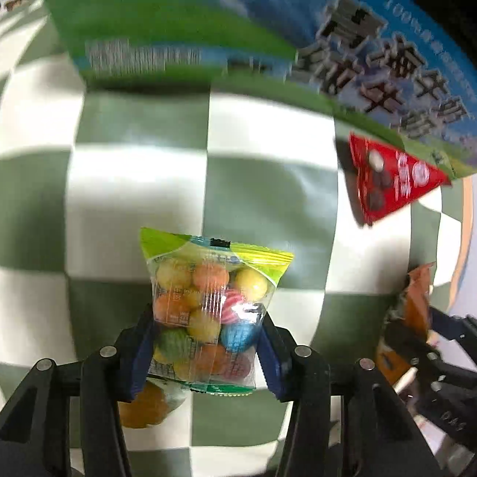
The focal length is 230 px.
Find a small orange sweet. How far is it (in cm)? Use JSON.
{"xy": [170, 307], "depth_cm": 9.4}
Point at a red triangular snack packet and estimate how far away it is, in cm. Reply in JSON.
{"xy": [392, 178], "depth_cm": 12.7}
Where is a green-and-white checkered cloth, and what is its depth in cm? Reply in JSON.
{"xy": [37, 179], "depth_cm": 11.8}
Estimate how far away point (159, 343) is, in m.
0.094
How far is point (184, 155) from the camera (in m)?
0.130
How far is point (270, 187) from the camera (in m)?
0.135
